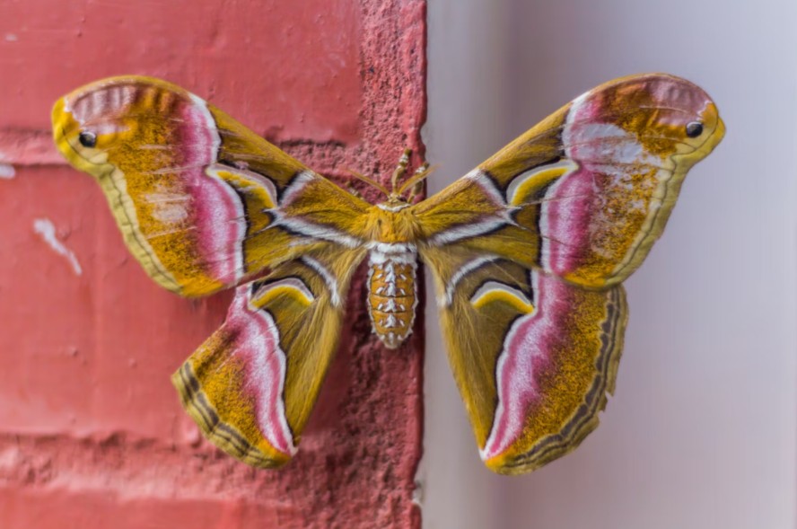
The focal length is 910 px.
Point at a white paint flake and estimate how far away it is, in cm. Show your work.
Pixel: (55, 243)
Opposite edges: (36, 219), (82, 274)
Size in the image = sqrt((82 - 36)^2 + (274 - 219)^2) = 72 px
True size: about 1.5 cm
Depth = focal length * true size / size in the image = 910 * 1.5 / 72 = 19.0 cm
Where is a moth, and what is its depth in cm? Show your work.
Pixel: (469, 240)
Opposite edges: (128, 244), (640, 262)
Size in the image = sqrt((640 - 128)^2 + (262 - 244)^2) = 512 px
True size: about 9.7 cm
Depth = focal length * true size / size in the image = 910 * 9.7 / 512 = 17.2 cm
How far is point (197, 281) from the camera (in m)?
0.172
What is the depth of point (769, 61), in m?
0.221
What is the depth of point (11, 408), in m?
0.189
